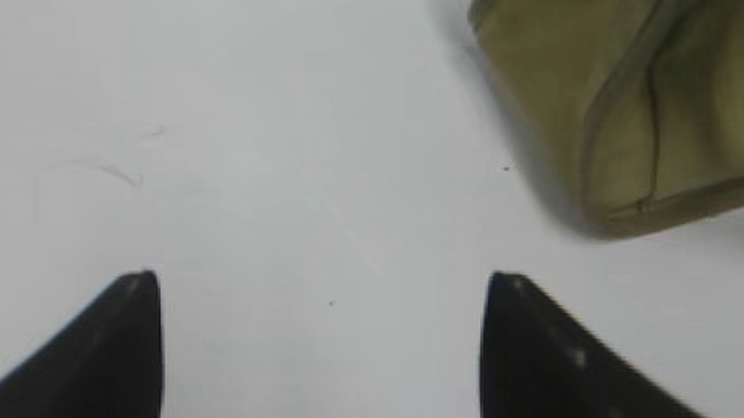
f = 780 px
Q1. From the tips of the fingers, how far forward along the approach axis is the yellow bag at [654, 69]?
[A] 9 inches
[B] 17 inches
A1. [A]

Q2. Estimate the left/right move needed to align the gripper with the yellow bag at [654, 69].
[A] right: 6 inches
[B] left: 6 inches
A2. [A]

